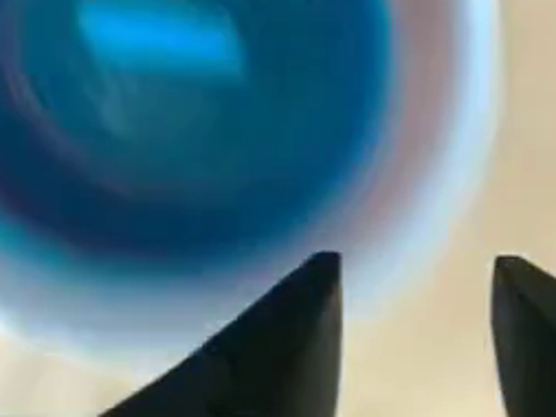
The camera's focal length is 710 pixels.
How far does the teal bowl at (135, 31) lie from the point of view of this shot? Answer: 21.2 centimetres or so.
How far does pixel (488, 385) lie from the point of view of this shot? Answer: 25.5 centimetres or so.
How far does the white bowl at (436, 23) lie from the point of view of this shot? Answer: 20.6 centimetres or so.
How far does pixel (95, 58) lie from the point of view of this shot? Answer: 21.4 centimetres or so.
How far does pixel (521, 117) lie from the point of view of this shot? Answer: 22.2 centimetres or so.
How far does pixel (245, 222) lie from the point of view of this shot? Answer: 22.5 centimetres or so.
